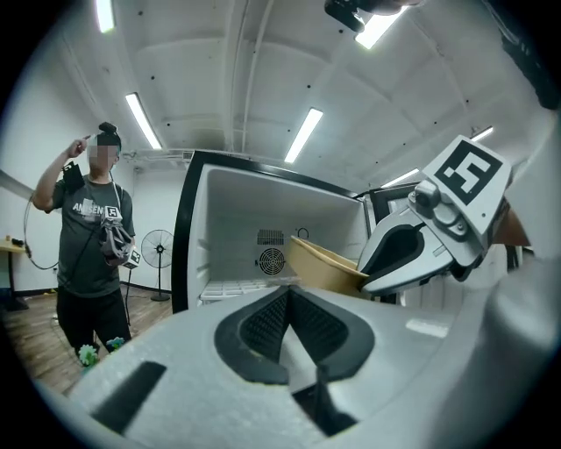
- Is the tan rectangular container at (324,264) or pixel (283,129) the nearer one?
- the tan rectangular container at (324,264)
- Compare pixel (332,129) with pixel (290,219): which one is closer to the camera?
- pixel (290,219)
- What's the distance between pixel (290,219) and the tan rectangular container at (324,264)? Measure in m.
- 0.3 m
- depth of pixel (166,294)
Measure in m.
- 2.2 m
